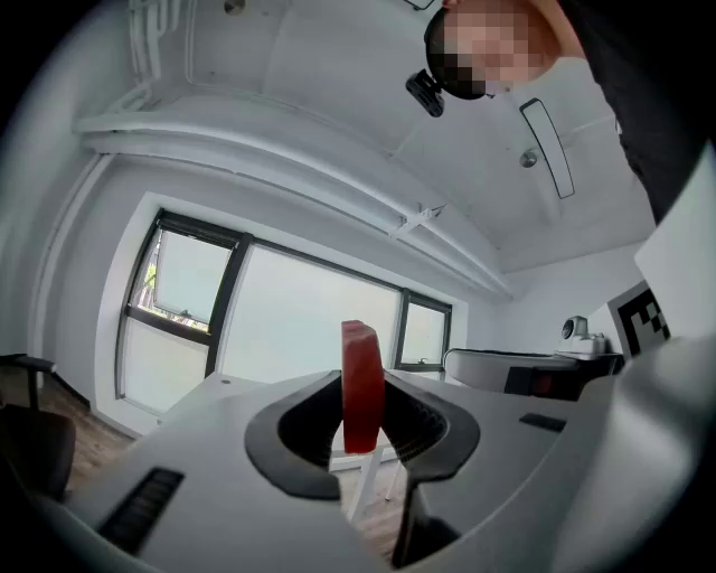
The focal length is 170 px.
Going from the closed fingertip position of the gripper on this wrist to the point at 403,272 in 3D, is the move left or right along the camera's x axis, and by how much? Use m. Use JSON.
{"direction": "right", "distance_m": 0.408}

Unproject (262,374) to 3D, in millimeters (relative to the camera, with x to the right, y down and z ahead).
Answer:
(-785, 713, 1188)

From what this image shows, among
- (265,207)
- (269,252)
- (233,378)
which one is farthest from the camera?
(269,252)

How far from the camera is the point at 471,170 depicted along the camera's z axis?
146.2 centimetres

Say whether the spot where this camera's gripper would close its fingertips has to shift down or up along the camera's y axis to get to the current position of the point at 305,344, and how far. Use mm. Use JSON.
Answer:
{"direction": "down", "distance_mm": 437}

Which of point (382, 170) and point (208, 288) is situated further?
point (382, 170)

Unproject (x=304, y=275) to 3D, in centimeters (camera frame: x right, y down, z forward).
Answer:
(-47.7, -10.5, 146.9)

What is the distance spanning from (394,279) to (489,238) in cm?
220.3

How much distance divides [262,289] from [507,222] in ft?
10.70

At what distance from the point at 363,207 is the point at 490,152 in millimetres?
1577

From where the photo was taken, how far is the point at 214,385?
2.027 ft

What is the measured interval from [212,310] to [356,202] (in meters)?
1.38

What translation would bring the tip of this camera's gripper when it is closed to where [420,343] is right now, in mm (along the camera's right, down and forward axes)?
(732, 610, 1786)

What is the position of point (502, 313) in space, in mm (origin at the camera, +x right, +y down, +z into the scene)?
(2359, 430, 2243)

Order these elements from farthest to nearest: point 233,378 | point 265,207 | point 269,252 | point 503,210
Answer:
point 503,210 → point 269,252 → point 265,207 → point 233,378

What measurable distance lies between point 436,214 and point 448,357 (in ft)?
4.02

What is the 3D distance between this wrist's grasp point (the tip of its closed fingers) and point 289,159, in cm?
116.2

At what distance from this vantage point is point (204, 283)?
1.10 metres

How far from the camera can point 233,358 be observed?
3.640ft

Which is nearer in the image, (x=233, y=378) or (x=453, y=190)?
(x=233, y=378)

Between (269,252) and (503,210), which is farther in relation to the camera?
(503,210)

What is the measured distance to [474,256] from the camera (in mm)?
1301

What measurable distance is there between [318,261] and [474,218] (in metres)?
2.35

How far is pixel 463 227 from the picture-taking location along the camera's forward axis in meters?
2.02

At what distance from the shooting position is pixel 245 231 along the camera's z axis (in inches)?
45.80

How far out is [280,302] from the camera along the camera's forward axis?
52.95 inches

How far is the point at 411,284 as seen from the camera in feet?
5.61
